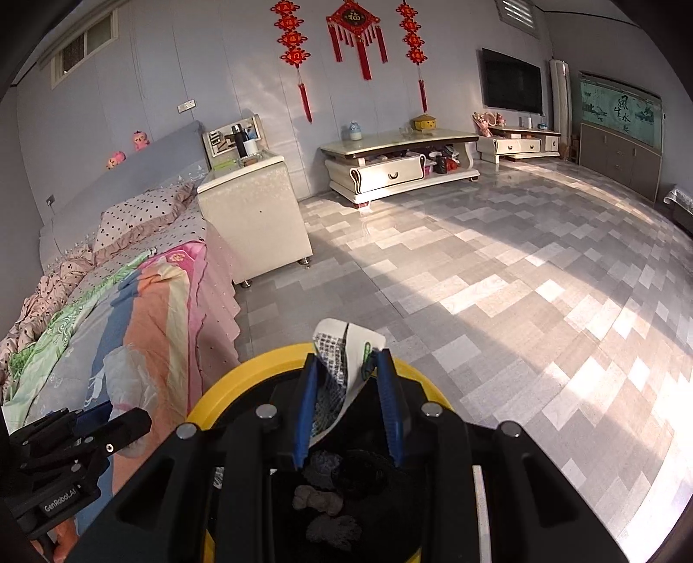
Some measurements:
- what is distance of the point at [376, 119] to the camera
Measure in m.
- Somewhere near 2.153 m.
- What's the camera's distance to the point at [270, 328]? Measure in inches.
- The camera is 43.8 in from the point at [270, 328].
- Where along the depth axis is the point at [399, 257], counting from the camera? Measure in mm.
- Depth: 1351 mm.
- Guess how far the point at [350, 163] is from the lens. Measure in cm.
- Close to 184.1 cm.
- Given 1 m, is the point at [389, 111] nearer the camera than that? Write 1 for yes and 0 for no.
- 0
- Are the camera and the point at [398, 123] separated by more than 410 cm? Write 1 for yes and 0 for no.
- 0
